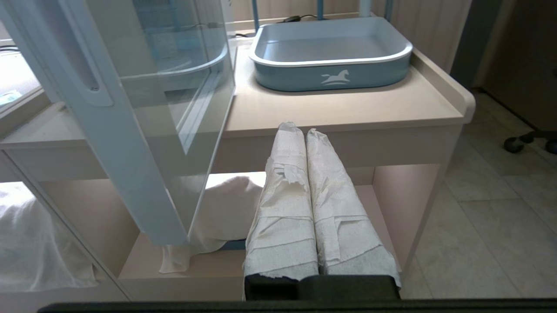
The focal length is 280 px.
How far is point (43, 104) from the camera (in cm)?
60.6
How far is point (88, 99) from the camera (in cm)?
18.2
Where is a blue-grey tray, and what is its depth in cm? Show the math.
Pixel: (333, 70)
Edges: (252, 59), (412, 49)
Apparent size = sqrt((412 - 252)**2 + (59 - 49)**2) = 160 px
Physical size ~ 31.9 cm
Distance = focal length * physical size / apparent size = 280 * 31.9 / 160 = 55.8 cm
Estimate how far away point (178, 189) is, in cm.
26.3
